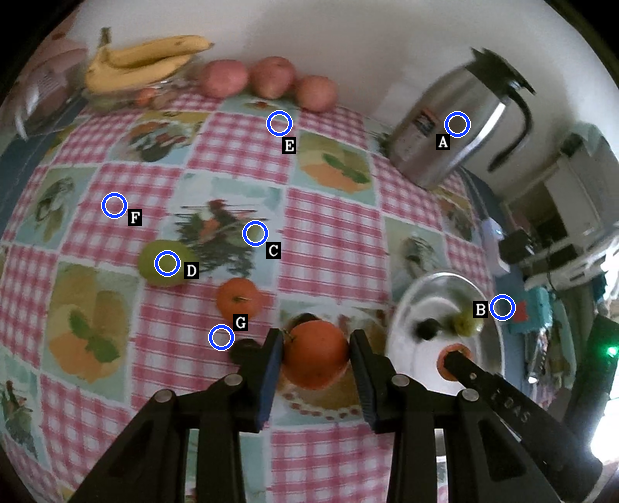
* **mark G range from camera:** 18.7 cm
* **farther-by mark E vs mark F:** 11.7 cm
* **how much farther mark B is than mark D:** 18.9 cm
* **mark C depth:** 23.0 cm
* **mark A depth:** 24.9 cm
